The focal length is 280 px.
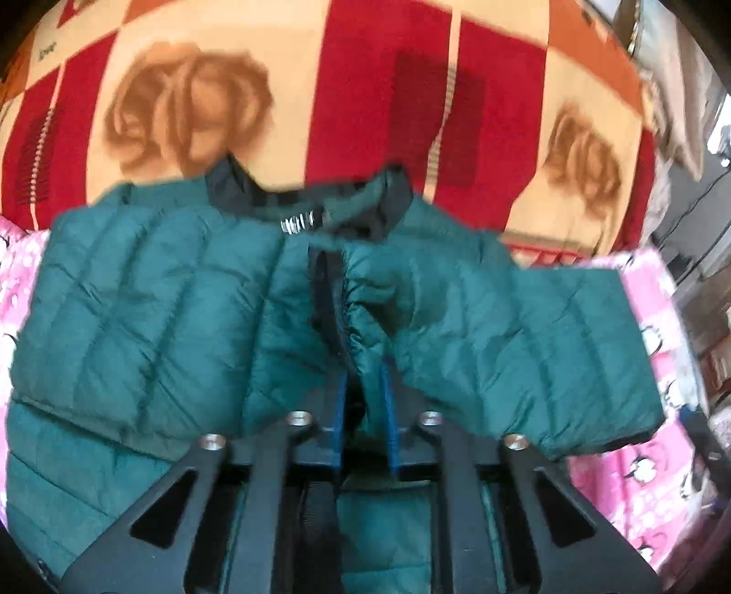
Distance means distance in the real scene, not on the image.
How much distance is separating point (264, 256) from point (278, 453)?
13.8cm

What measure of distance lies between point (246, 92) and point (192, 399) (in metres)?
0.251

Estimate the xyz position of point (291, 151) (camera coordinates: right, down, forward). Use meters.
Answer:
(-0.063, -0.135, 0.226)

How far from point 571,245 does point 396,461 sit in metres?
0.396

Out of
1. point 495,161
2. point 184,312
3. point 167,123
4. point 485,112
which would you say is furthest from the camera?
point 495,161

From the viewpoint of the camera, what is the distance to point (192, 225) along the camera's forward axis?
0.554ft

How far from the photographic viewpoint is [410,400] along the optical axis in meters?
0.089

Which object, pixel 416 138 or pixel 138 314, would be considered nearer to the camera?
pixel 138 314

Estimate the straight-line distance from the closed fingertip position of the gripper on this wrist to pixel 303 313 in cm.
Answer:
4.9

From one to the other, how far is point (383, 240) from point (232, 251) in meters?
0.122

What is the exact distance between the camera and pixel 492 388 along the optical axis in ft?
0.453

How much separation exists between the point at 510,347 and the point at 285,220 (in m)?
0.182

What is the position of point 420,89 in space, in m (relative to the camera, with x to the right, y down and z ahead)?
(0.057, -0.204, 0.215)

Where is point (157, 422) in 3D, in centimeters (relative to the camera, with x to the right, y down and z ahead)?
(-9.8, 5.9, 10.0)

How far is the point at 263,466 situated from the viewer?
0.057 meters

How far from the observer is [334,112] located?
21.5cm

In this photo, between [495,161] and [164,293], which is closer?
[164,293]

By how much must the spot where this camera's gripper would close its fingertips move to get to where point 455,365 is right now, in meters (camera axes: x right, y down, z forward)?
(0.051, 0.001, 0.013)

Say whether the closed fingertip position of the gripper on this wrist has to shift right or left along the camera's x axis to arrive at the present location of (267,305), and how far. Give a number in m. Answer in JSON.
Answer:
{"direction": "left", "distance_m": 0.054}

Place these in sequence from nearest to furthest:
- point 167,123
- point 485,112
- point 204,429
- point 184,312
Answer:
point 204,429, point 184,312, point 167,123, point 485,112

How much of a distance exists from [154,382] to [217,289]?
0.066 meters

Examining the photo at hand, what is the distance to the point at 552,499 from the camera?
0.045 metres

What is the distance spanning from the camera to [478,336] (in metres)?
0.153

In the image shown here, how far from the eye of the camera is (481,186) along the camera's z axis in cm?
27.0

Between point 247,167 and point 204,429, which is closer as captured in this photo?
point 204,429

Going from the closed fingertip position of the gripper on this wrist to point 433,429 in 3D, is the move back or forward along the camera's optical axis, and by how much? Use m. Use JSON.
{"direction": "back", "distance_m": 0.058}

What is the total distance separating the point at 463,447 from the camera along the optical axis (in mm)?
64
